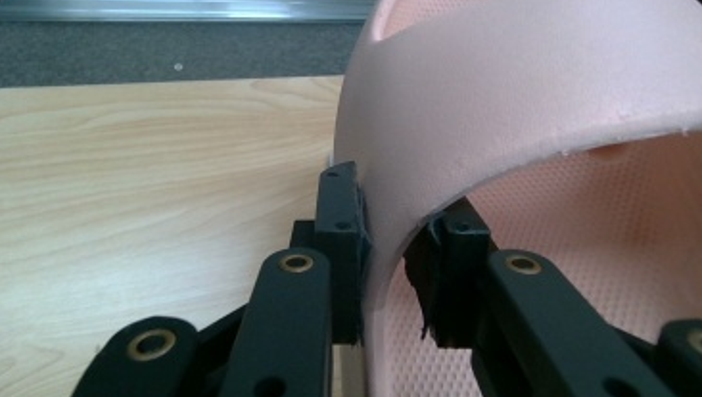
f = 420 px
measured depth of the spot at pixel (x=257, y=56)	113.3 cm
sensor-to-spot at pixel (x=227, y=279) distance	30.3 cm
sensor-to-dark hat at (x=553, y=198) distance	no dark hat visible
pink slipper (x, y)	(x=530, y=87)
